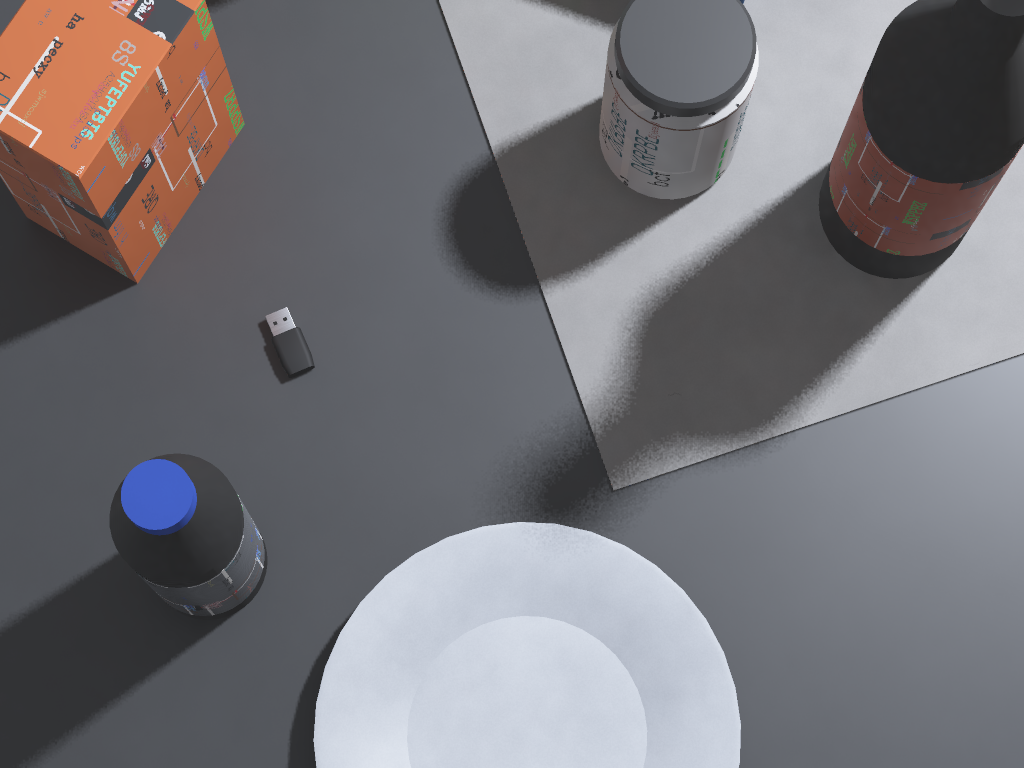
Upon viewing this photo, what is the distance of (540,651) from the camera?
1125 mm

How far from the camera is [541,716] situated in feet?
3.67

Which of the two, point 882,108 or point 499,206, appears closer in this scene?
point 882,108

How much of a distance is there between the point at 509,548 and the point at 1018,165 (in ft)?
1.07

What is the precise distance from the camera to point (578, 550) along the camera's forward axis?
1.12 meters

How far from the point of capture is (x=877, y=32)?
1.20m

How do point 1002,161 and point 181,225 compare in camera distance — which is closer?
point 1002,161

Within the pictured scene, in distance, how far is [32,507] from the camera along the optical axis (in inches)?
45.08

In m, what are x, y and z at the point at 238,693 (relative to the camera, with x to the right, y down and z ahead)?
(-0.132, 0.149, 1.124)

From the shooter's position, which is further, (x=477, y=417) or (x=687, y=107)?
(x=477, y=417)

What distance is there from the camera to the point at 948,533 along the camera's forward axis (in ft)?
3.75

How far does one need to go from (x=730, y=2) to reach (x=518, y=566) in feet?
0.94

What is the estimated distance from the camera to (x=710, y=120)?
42.22 inches

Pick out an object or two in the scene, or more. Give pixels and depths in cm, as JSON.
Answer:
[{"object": "jar", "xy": [676, 93], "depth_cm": 105.5}, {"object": "bottle", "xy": [188, 536], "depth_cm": 99.2}]

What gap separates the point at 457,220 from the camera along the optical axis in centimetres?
118.0

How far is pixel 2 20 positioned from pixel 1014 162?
1.722 ft

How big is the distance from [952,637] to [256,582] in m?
0.34

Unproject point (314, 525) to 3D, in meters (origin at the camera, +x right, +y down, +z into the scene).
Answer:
(-0.097, 0.069, 1.143)
